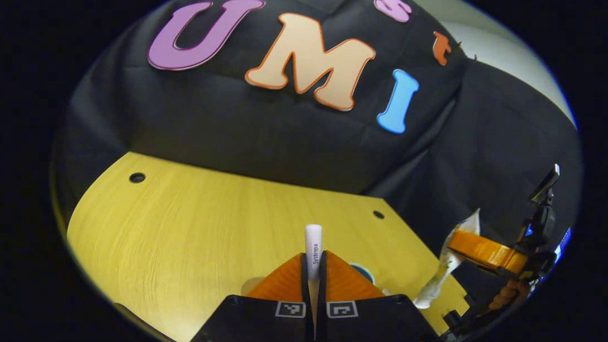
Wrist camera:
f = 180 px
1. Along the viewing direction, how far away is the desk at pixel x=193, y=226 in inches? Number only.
12.6
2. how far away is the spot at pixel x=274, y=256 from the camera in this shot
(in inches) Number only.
13.3
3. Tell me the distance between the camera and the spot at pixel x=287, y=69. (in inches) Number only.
16.2
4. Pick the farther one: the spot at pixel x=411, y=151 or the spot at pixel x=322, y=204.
spot at pixel x=411, y=151
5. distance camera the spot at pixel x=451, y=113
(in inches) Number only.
25.8
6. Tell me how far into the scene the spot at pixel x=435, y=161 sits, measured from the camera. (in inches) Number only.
29.7
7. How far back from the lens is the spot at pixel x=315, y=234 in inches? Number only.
4.9
